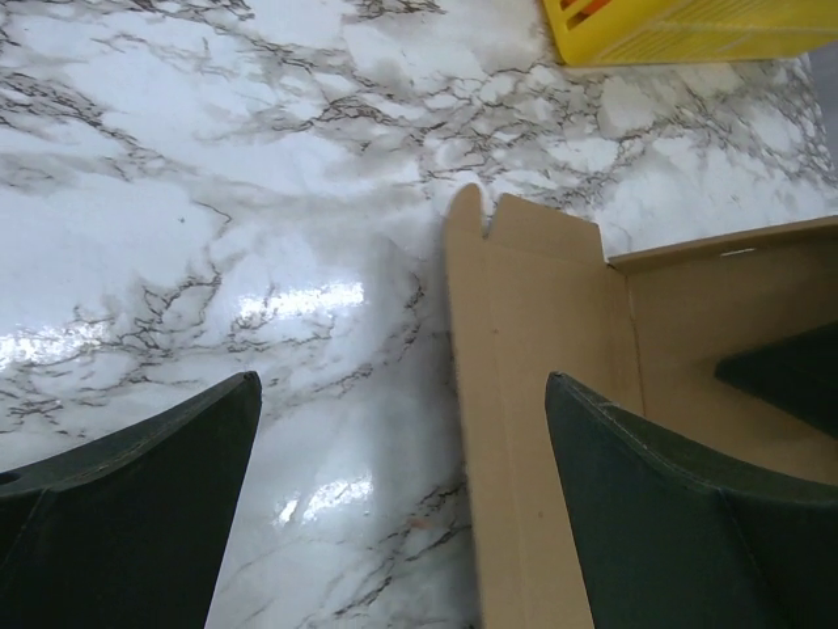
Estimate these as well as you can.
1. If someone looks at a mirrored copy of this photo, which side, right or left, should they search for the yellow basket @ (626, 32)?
left
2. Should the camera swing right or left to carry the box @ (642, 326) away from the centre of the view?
left
